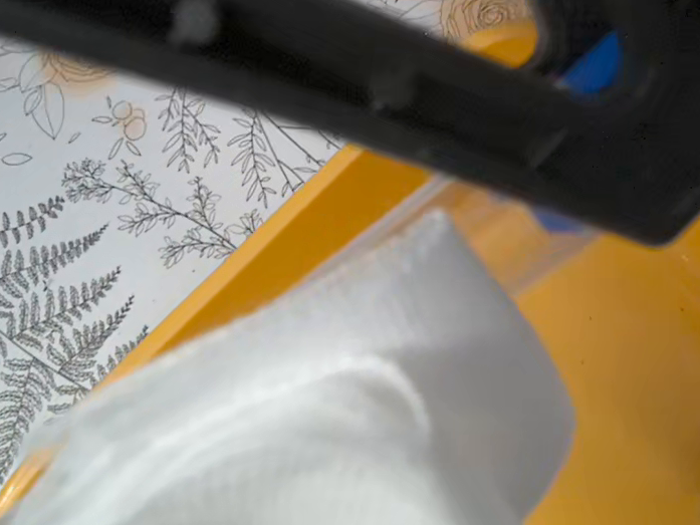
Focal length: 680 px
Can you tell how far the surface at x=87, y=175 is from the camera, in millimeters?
280 millimeters.
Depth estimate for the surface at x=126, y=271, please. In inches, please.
10.5 inches.
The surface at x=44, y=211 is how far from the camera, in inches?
11.0 inches.
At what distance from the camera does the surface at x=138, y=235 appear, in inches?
10.6 inches.
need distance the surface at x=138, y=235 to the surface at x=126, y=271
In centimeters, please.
1.4 centimeters.
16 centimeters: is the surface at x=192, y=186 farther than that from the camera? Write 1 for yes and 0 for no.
1
